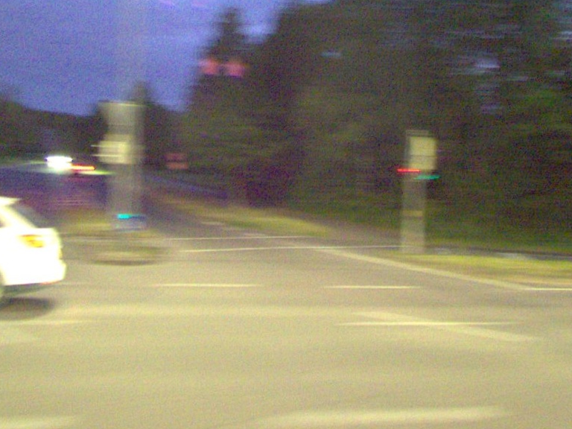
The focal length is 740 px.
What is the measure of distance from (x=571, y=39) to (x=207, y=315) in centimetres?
2231

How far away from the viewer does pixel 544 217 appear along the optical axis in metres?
29.9

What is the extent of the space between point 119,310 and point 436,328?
152 inches

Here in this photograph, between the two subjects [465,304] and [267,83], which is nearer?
[465,304]

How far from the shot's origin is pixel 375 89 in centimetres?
3374

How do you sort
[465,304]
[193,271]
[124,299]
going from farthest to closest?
[193,271] → [465,304] → [124,299]

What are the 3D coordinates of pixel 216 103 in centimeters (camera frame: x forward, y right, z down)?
(3626, -349, -527)

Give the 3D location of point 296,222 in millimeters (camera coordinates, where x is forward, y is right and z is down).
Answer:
(33754, 427, 336)

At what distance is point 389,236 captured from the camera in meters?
29.5

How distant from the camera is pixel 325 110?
33.9m

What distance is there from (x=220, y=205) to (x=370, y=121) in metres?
13.7

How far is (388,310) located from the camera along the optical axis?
33.7ft

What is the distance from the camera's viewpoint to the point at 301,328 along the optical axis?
8488 millimetres

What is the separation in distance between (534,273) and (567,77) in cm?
1698

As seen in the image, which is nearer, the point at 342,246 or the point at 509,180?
the point at 342,246

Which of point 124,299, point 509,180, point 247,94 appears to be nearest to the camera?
point 124,299

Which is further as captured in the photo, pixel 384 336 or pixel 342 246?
pixel 342 246

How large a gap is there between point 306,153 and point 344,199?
30.4 ft

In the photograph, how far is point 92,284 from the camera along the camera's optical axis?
11.7 metres

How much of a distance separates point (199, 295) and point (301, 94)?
26.1 meters

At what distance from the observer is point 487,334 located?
8725mm

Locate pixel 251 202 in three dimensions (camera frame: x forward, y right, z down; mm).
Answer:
(46785, -2237, -746)

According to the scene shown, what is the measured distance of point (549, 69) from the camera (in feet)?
111
